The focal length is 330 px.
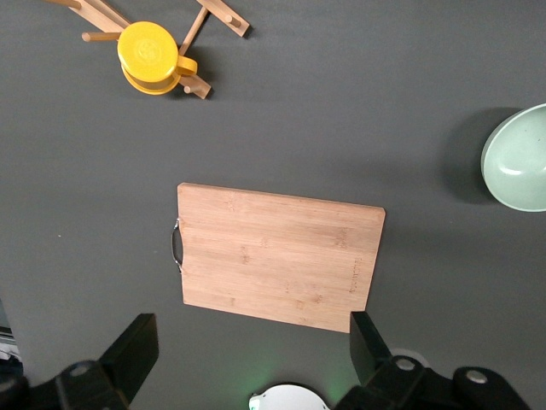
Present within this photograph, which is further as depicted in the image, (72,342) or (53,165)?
(72,342)

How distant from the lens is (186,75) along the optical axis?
0.451 meters

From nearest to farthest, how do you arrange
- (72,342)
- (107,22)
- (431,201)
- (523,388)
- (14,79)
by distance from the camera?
(107,22)
(431,201)
(14,79)
(523,388)
(72,342)

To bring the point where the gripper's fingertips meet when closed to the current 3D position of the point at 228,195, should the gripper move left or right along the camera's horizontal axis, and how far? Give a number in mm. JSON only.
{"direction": "left", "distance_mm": 65}

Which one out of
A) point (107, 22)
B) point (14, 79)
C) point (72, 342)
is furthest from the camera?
point (72, 342)

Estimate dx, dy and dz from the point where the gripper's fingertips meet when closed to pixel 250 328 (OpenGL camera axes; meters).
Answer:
(-0.038, -0.167, -0.467)

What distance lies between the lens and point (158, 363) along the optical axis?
0.712 metres

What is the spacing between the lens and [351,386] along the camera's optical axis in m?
0.641

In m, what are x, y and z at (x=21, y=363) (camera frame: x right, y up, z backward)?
(-0.620, -0.378, -0.803)

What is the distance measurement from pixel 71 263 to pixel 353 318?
677mm

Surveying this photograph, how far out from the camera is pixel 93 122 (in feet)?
1.764

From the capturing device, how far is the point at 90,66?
0.505m

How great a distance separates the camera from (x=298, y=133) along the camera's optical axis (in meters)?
0.488

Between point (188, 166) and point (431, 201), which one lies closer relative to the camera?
point (431, 201)

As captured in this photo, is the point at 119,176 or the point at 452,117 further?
the point at 119,176

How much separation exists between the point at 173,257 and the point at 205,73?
322 mm

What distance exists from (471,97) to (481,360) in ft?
1.458

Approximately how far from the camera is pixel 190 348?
0.679 m

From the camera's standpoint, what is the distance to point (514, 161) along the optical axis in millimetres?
444

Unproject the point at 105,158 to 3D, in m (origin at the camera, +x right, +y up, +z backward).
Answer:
(-0.289, 0.085, -0.558)

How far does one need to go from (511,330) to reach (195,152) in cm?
59.3

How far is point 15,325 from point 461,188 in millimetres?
954

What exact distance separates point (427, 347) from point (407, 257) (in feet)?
0.605

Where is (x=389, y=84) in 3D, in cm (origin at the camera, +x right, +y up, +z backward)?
(15.3, 16.7, -44.3)

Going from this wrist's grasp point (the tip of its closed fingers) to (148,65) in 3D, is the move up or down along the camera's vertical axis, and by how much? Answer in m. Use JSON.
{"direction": "up", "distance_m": 0.231}

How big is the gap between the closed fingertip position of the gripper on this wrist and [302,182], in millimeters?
367

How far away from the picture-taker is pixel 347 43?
1.424 feet
